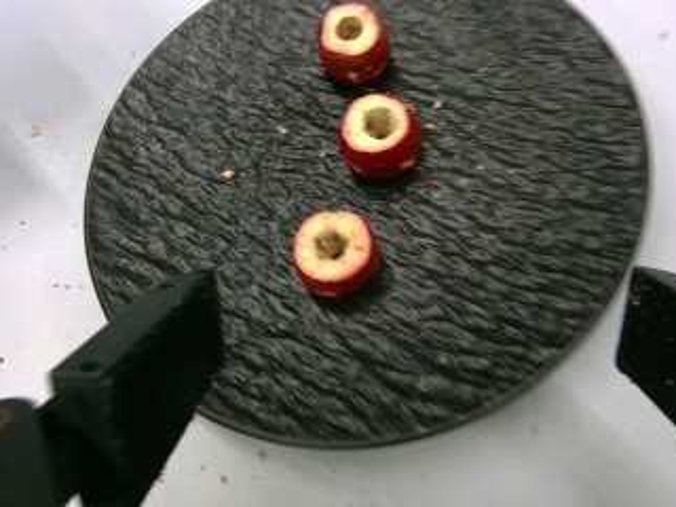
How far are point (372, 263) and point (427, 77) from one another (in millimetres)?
89

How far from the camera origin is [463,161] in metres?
0.17

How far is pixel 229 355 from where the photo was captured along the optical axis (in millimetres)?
158

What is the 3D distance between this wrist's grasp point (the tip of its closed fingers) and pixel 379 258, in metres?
0.05

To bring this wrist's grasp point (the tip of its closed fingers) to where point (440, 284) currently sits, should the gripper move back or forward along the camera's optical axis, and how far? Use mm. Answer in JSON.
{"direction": "forward", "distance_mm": 44}

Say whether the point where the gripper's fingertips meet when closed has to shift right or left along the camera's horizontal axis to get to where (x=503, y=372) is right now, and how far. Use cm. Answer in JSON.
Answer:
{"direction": "right", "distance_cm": 3.1}

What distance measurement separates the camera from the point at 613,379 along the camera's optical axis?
0.470 feet

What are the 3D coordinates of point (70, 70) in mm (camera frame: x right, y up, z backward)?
(-140, 96, -253)

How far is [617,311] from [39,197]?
251mm

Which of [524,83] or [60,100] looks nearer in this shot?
[524,83]

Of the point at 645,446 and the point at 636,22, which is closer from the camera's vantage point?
the point at 645,446

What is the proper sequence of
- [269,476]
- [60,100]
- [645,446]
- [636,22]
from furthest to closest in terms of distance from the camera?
[60,100] → [636,22] → [269,476] → [645,446]

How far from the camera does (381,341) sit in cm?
15.2

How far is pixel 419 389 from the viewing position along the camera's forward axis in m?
0.14

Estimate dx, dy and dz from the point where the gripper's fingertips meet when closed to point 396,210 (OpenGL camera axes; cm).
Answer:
(0.4, 2.3, -6.1)

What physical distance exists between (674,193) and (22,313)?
0.27m

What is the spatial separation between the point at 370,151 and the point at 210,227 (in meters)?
0.07

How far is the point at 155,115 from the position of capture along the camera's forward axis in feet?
0.66

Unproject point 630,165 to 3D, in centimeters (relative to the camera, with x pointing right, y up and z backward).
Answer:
(9.7, 2.9, -14.4)

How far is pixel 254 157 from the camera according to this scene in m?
0.19

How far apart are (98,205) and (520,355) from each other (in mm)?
164

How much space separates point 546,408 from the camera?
5.70 inches

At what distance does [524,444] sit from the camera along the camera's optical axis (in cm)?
14.3

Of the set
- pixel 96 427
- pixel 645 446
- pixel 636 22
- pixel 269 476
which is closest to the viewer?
pixel 96 427

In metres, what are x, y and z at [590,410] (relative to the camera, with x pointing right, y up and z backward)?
(0.082, -0.051, -0.142)

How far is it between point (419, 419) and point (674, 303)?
0.258 feet

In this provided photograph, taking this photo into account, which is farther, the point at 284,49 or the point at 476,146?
the point at 284,49
